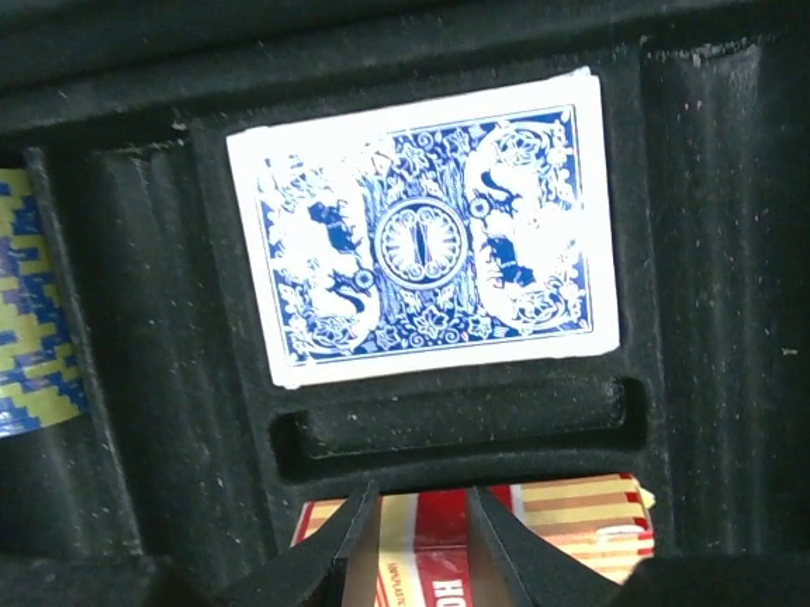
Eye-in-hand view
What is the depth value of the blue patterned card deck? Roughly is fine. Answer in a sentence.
Its depth is about 6 inches.

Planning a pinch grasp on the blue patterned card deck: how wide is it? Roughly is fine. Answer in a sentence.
My estimate is 4 inches.

